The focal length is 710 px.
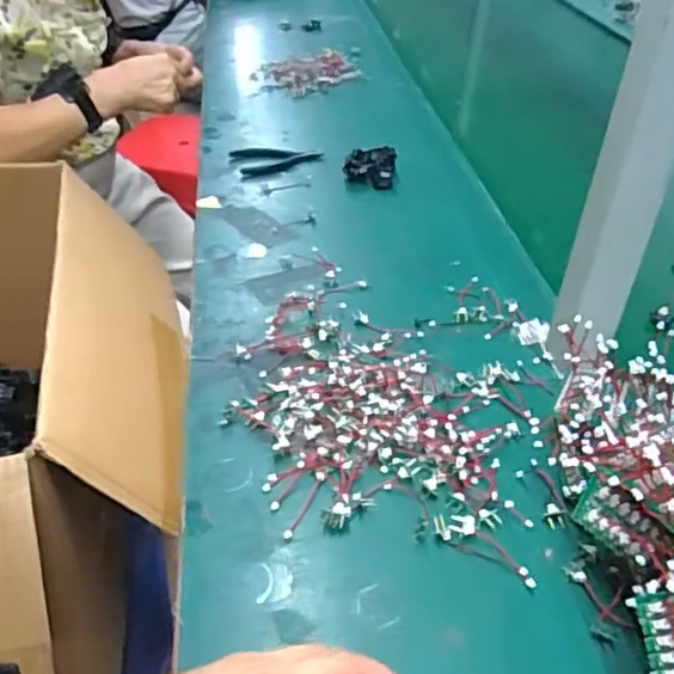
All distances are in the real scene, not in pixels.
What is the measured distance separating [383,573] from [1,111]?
767 millimetres

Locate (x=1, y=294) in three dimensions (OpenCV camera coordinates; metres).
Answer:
(-0.456, -0.058, 0.971)

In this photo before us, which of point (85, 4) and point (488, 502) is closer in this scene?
point (488, 502)

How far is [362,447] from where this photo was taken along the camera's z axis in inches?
20.29

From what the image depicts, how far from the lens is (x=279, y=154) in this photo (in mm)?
914

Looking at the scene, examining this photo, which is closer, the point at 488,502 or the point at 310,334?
the point at 488,502

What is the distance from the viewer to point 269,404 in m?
0.553

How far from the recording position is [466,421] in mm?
548

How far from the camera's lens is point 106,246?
842 mm

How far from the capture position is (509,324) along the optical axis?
0.648 meters

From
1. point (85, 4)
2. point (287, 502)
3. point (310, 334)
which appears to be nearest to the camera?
point (287, 502)

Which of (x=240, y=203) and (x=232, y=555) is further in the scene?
(x=240, y=203)

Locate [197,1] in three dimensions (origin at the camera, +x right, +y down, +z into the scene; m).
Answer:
(-0.345, -0.832, 1.771)

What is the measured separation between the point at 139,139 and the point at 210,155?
2.566 feet

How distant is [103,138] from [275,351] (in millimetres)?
710

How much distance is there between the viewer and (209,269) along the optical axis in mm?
709

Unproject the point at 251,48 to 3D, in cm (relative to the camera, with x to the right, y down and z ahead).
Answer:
(-15.6, -52.7, 130.4)

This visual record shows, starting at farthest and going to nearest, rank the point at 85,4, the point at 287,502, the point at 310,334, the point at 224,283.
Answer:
the point at 85,4
the point at 224,283
the point at 310,334
the point at 287,502

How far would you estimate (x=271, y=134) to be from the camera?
38.07 inches

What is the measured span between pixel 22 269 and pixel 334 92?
21.07 inches

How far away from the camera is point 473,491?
491mm

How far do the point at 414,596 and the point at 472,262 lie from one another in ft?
1.248

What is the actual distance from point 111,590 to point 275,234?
0.427 m
